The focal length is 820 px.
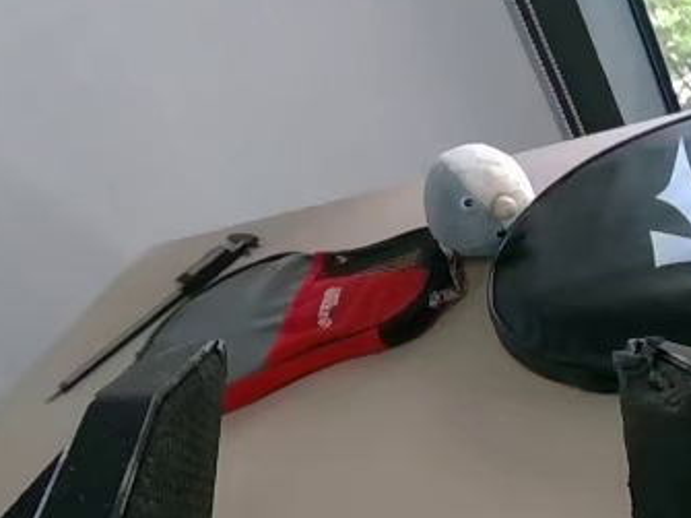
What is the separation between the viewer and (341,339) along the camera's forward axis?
504 mm

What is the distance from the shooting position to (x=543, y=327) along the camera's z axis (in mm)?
400

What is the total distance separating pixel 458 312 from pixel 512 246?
0.050m

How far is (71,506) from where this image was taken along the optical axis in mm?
64

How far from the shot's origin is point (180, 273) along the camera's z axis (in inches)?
30.82

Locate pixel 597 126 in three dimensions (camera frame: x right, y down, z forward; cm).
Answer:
(21.0, -10.9, 68.7)

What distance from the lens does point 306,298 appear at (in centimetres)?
56.4

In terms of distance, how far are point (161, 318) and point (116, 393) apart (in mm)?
637

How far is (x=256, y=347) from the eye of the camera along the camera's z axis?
533 millimetres

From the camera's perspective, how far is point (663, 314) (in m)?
0.351

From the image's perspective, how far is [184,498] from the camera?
0.079 metres

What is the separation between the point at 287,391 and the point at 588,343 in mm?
198

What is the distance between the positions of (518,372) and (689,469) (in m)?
0.332

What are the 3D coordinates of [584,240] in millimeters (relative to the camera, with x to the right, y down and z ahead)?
(126, -9, 432)

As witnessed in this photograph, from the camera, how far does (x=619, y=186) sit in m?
0.458

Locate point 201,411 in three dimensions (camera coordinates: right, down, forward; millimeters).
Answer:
(-16, 17, 88)
